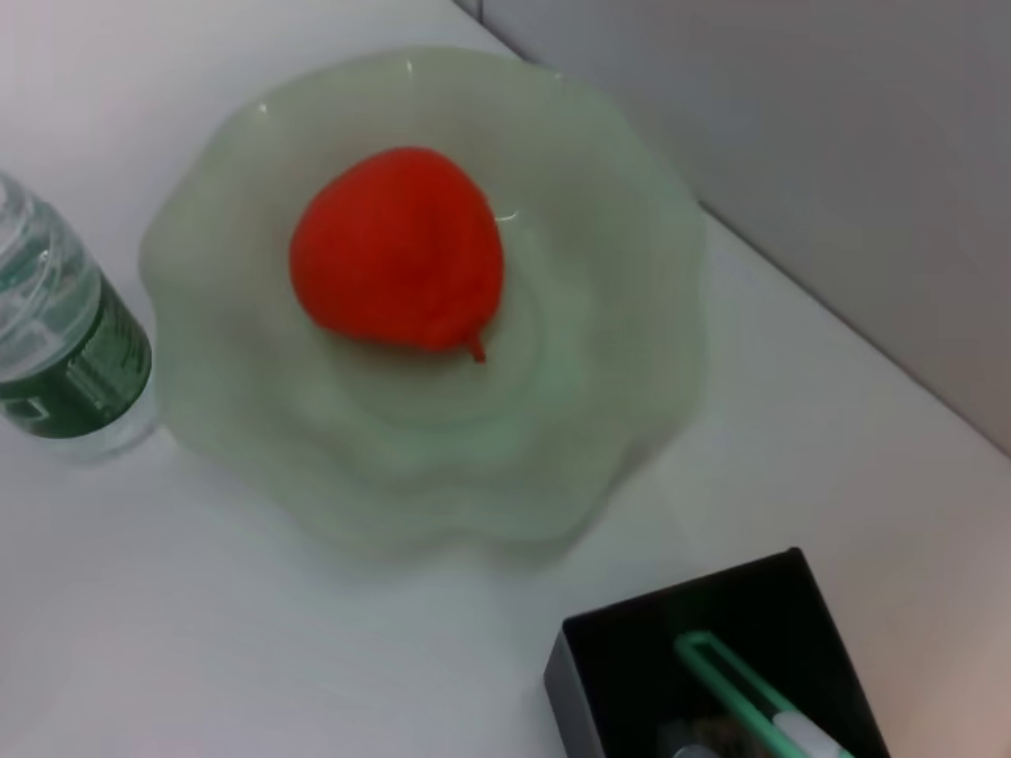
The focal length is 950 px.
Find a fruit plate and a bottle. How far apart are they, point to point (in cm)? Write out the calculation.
Fruit plate: at (387, 446), depth ≈ 39.0 cm
Bottle: at (75, 351), depth ≈ 31.9 cm
Gap in the image plane ≈ 10.0 cm
Depth gap = 39.0 − 31.9 = 7.1 cm
Straight-line distance = √(gap in the image plane² + depth gap²) = √(10.0² + 7.1²) = 12.3 cm
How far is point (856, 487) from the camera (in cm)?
39.1
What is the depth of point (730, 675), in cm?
31.7
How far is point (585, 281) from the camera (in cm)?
41.6
